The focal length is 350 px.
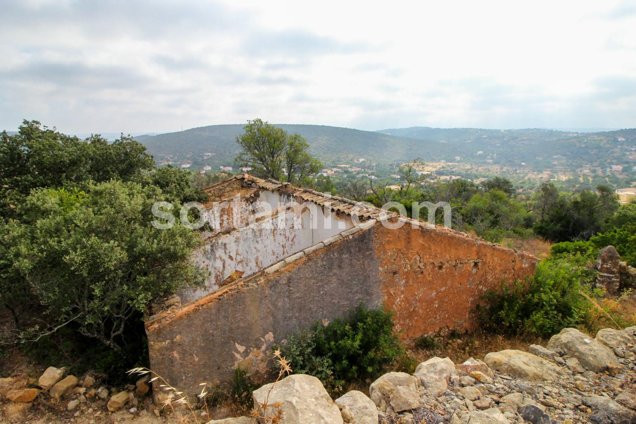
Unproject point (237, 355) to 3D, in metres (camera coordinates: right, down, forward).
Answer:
(-1.33, 2.35, 5.68)

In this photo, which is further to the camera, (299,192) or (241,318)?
(299,192)

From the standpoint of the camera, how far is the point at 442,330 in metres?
7.73

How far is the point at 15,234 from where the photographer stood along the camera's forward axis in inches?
213

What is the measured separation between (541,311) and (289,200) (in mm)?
6932

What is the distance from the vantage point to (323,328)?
6272 mm

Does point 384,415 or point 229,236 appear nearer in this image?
point 384,415

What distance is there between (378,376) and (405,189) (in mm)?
26523

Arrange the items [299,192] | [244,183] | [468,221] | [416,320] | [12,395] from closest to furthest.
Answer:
[12,395] → [416,320] → [299,192] → [244,183] → [468,221]

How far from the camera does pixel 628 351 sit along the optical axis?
6171 mm

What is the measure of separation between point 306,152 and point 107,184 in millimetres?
19860

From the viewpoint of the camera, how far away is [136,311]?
7.18m

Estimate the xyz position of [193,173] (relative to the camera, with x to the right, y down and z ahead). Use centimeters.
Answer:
(-695, -213, 1904)

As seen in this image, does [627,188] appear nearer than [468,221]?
No

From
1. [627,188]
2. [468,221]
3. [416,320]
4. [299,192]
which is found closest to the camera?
[416,320]

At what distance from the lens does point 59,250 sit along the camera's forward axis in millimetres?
5215

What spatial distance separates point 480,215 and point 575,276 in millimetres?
18700

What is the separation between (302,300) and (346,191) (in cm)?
2706

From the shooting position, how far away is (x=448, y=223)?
19.1 metres

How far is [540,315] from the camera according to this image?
783 centimetres

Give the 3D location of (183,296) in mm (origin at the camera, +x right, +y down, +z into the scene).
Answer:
(-2913, 1834, 7399)

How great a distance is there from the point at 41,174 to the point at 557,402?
12681mm

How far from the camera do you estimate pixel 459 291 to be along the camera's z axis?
778 centimetres
